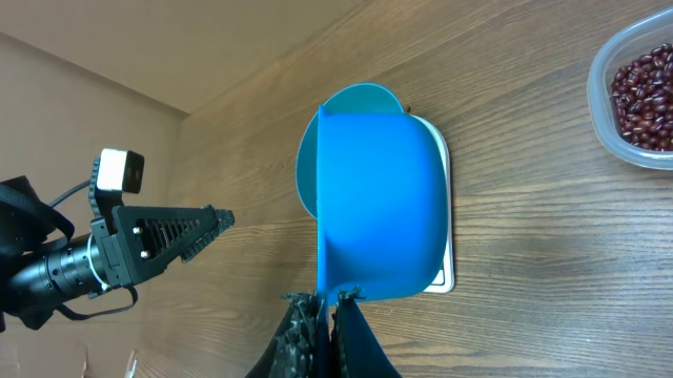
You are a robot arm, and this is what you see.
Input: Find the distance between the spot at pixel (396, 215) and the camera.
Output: around 99mm
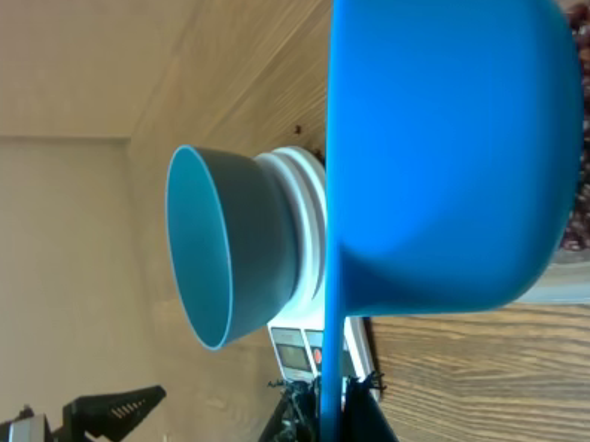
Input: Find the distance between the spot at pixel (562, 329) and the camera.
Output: around 226mm
